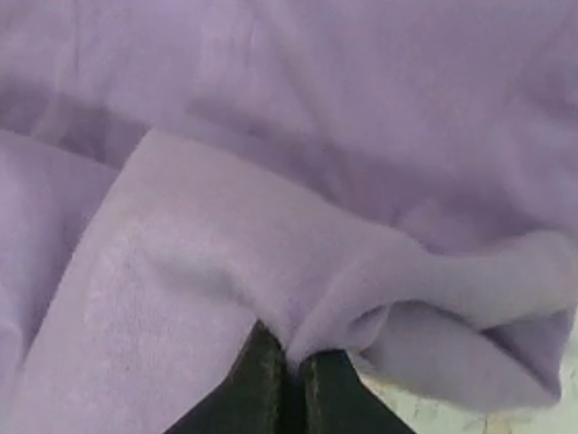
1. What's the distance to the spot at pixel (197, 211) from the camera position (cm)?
16.1 cm
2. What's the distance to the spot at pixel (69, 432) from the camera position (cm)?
17.0 cm
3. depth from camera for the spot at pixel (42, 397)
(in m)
0.176 m
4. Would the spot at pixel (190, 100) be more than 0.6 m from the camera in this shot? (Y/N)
N
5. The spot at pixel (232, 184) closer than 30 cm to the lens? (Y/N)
Y
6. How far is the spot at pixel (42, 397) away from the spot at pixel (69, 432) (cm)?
1.1 cm
